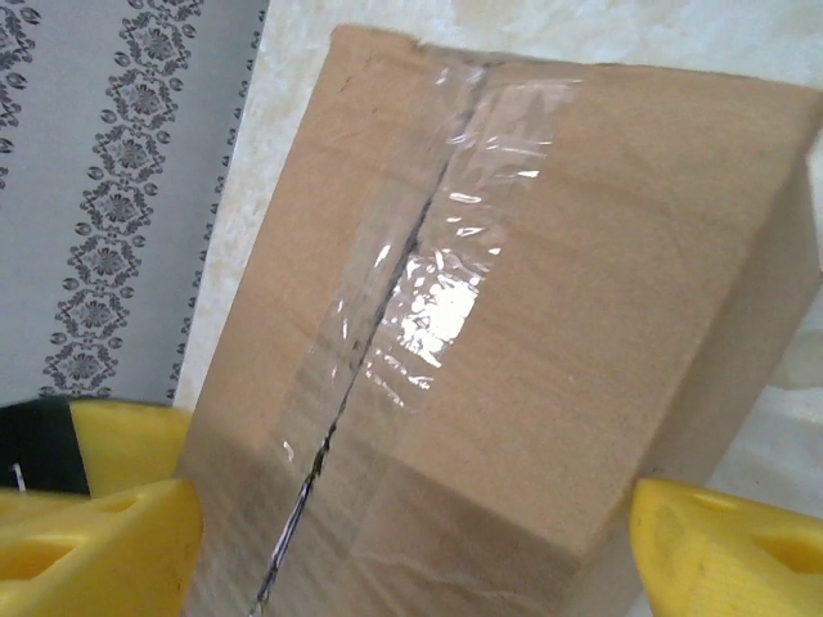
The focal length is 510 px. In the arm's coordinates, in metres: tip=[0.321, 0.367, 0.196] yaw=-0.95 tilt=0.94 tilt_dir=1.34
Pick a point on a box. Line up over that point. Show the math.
Box: at (412, 552)
Spot straight below the gripper: (477, 492)
Error right in the image ≈ -0.018 m
Error up in the image ≈ -0.015 m
Image right, in the arm's axes = (cos(yaw), sin(yaw)) = (cos(-0.95), sin(-0.95)) = (0.582, -0.813)
Image up, in the arm's axes = (-sin(yaw), cos(yaw)) = (0.813, 0.582)
Move = error right × image right + error up × image up = -0.018 × (0.582, -0.813) + (-0.015) × (0.813, 0.582) = (-0.023, 0.006) m
Goal = tip + move = (0.321, 0.367) + (-0.023, 0.006) = (0.298, 0.373) m
Distance to move = √((-0.023)² + 0.006²) = 0.024 m
Lined up already (within 0.02 m)? 0.024 ≥ 0.02, so no
